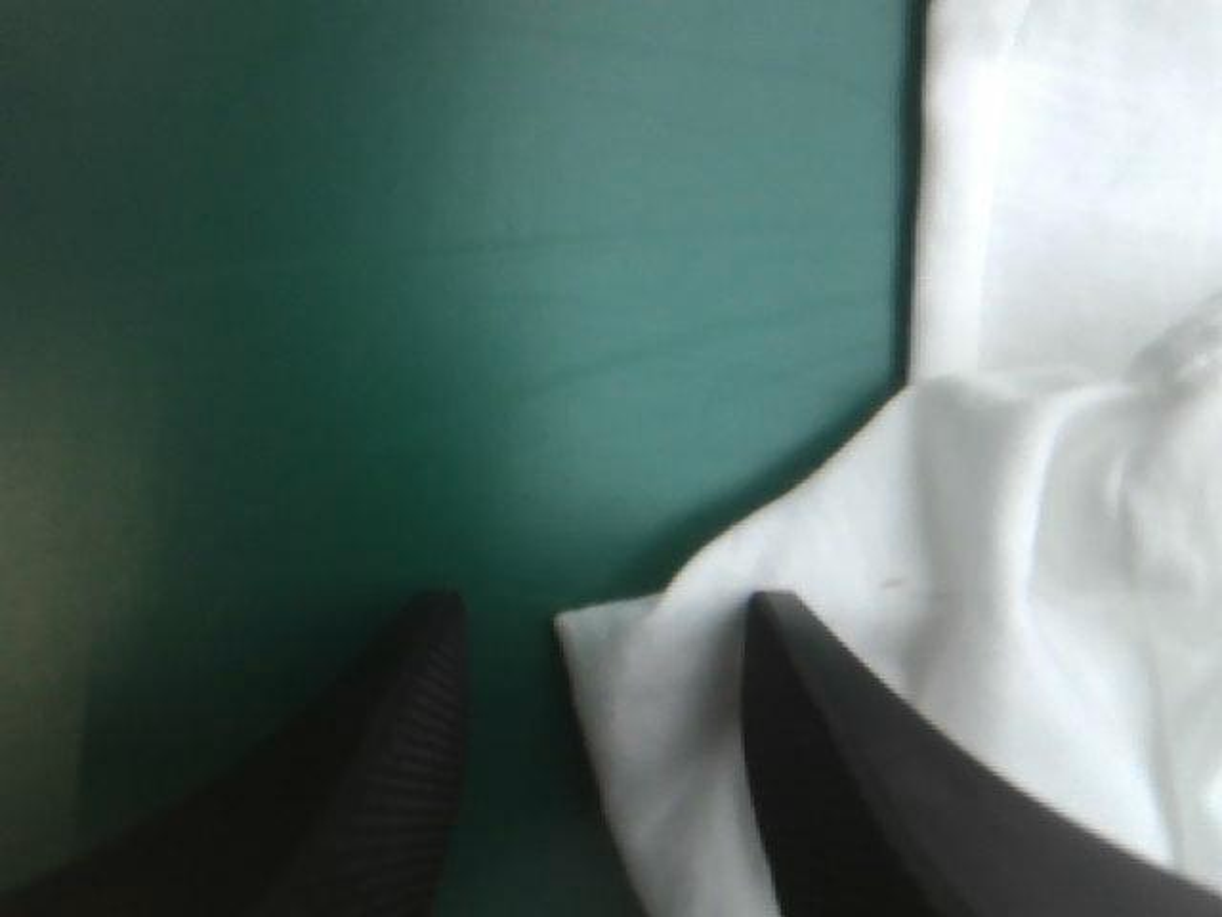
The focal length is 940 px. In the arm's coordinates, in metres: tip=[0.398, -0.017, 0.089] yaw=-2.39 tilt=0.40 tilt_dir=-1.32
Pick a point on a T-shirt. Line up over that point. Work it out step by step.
T-shirt: pixel (993, 574)
Where the gripper would land: (609, 651)
Offset right in the image ≈ 0.056 m
Offset up in the image ≈ 0.007 m
Image right, in the arm's axes = (cos(yaw), sin(yaw)) = (cos(-2.39), sin(-2.39)) = (-0.731, -0.683)
Image up, in the arm's axes = (-sin(yaw), cos(yaw)) = (0.683, -0.731)
Move = offset right * image right + offset up * image up = 0.056 * (-0.731, -0.683) + 0.007 * (0.683, -0.731) = (-0.036, -0.043) m
Goal = tip + move = (0.398, -0.017) + (-0.036, -0.043) = (0.362, -0.060) m
Length of the move = sqrt((-0.036)^2 + (-0.043)^2) = 0.056 m
Lined up before the move (within 0.02 m)? 0.056 >= 0.02, so no
